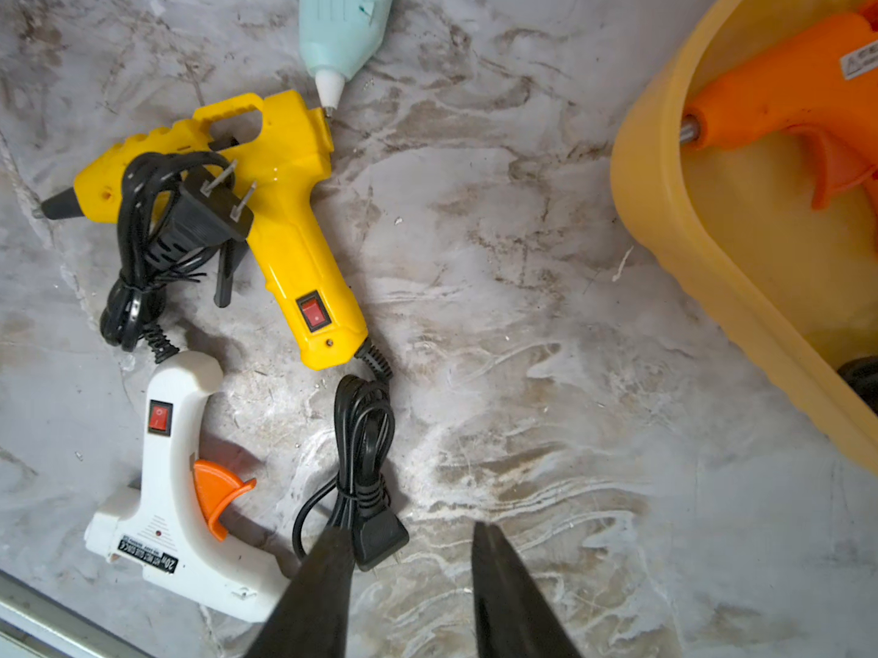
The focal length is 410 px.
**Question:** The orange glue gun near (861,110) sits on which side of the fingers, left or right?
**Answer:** From what I can see, right.

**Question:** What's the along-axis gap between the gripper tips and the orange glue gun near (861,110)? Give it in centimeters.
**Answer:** 12.3 cm forward.

